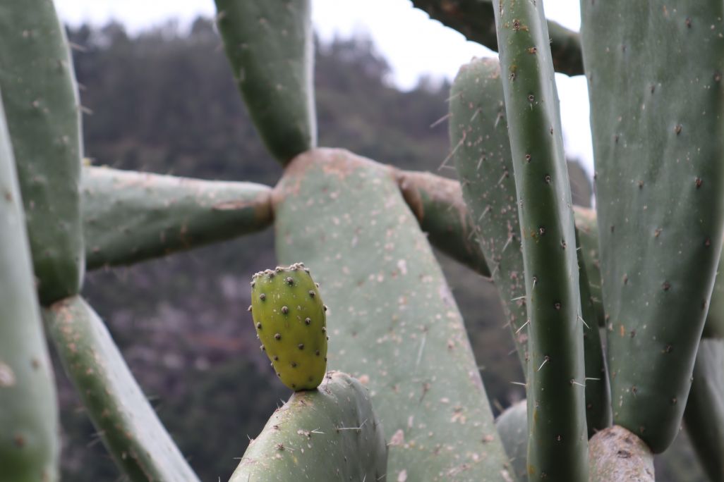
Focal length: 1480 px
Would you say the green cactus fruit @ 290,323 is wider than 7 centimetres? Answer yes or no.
No

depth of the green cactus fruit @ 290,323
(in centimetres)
91.4 centimetres

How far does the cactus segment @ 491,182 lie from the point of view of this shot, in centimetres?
106.3 centimetres

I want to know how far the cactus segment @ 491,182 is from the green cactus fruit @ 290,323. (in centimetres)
22.3 centimetres

